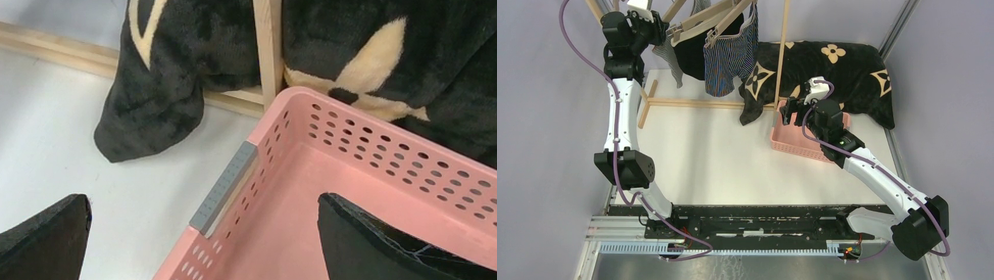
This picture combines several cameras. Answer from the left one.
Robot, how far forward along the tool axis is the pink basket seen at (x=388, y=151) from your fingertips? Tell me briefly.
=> About 14 centimetres, forward only.
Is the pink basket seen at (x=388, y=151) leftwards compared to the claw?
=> No.
